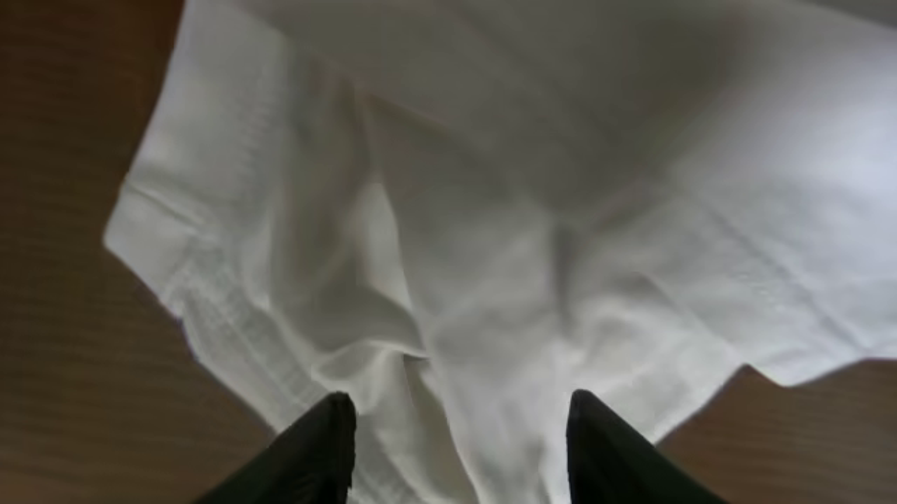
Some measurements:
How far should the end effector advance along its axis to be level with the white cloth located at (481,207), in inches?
About 1.4 in.
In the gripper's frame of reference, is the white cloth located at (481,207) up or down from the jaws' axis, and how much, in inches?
Up by 1.3 in.
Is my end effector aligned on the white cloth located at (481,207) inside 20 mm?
No
